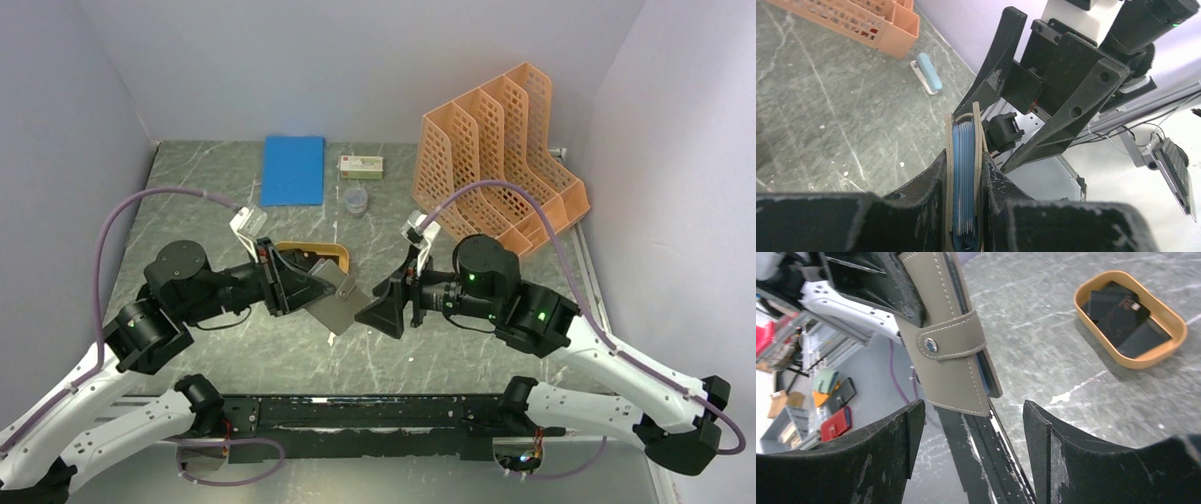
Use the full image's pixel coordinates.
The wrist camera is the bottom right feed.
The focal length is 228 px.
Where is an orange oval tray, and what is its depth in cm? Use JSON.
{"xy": [1088, 290], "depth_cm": 44.1}
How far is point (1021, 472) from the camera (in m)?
0.40
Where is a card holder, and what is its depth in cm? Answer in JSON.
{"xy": [946, 351], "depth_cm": 13.6}
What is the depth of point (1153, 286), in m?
0.42
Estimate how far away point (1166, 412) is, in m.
0.34
